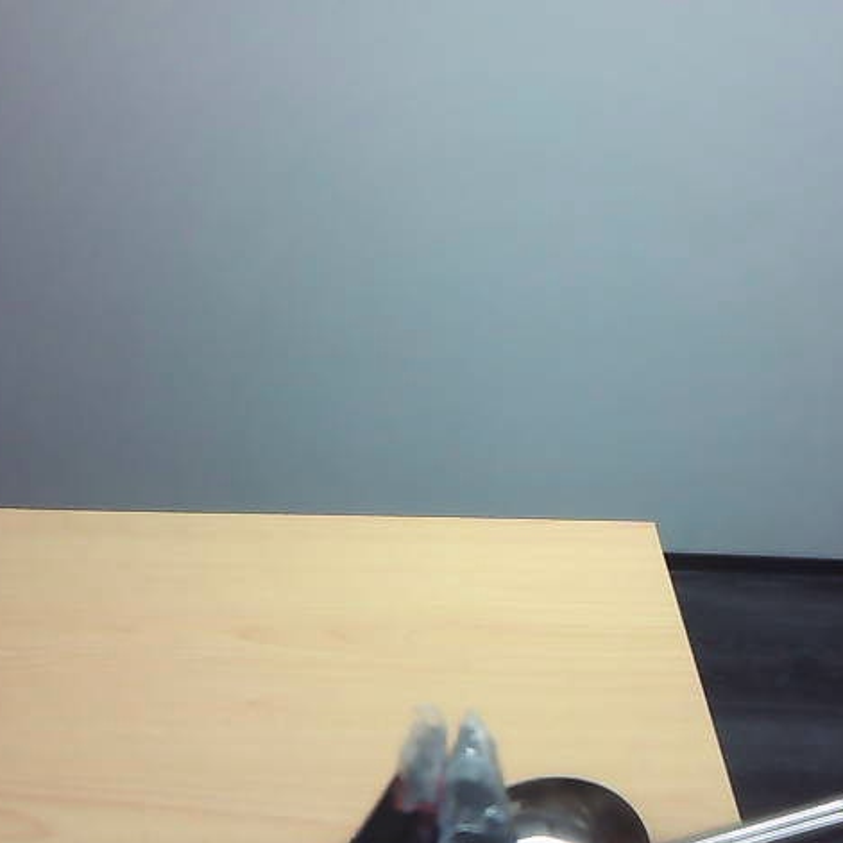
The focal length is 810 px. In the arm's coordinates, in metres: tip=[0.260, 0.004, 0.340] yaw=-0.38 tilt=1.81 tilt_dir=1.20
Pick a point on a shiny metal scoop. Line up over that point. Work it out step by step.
Shiny metal scoop: at (575, 825)
Where the gripper would land: below the picture
Offset right in the picture ≈ 0.032 m
Offset up in the picture ≈ 0.268 m
Picture right, in the arm's axes = (cos(yaw), sin(yaw)) = (cos(-0.38), sin(-0.38)) = (0.929, -0.371)
Picture up, in the arm's axes = (-sin(yaw), cos(yaw)) = (0.371, 0.929)
Move = offset right * picture right + offset up * picture up = 0.032 * (0.929, -0.371) + 0.268 * (0.371, 0.929) = (0.129, 0.237) m
Goal = tip + move = (0.260, 0.004) + (0.129, 0.237) = (0.389, 0.241) m
Length of the move = sqrt(0.129^2 + 0.237^2) = 0.270 m
Already lined up (within 0.02 m)? 0.270 >= 0.02, so no
